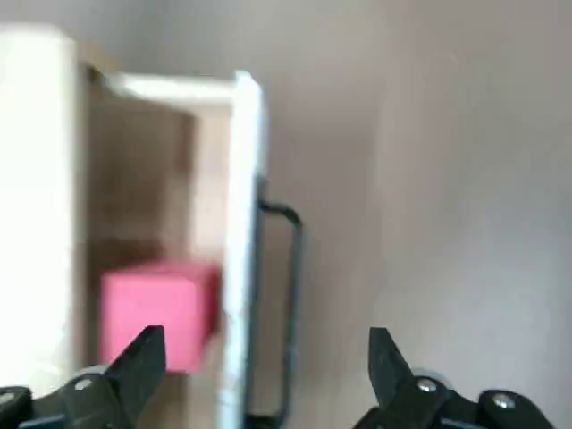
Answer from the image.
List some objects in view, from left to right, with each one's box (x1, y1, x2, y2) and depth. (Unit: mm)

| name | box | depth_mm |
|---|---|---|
| white drawer cabinet | [0, 25, 265, 429] | 254 |
| pink cube | [101, 261, 222, 373] | 218 |

